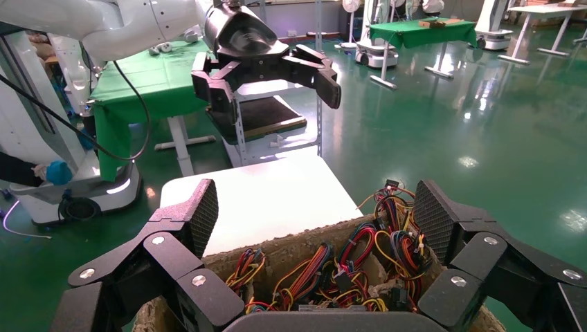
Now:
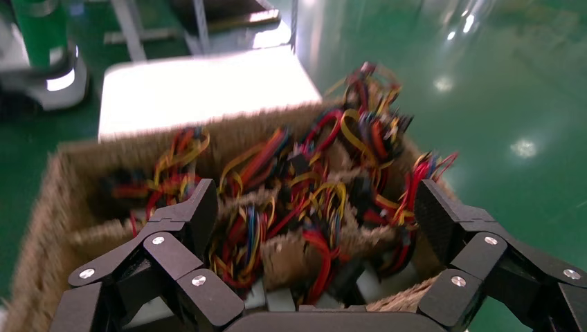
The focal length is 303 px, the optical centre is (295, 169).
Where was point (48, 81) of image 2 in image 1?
[108, 189]
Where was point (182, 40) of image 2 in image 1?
[221, 144]
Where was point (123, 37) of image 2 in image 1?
[172, 144]
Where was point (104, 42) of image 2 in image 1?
[155, 148]
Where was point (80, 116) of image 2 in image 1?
[129, 216]
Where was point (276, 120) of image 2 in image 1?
[318, 236]
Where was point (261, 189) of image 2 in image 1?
[308, 300]
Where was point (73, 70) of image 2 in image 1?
[129, 178]
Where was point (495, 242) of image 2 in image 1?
on the gripper
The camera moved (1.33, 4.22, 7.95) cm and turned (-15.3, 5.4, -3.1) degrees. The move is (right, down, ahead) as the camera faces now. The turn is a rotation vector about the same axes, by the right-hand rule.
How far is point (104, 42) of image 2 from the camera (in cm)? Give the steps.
In image 1: (155, 148)
Lens distortion: small
With the camera's turn undone = (155, 148) rotated by (15.3, -5.4, 3.1) degrees = (112, 50)
Shift in x = 112 - 104 = 8 px, too small to triangulate
Depth ≈ 213.5 cm
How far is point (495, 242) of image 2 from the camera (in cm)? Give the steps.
In image 1: it moves with the camera, so can't triangulate
Depth ≈ 9.7 cm
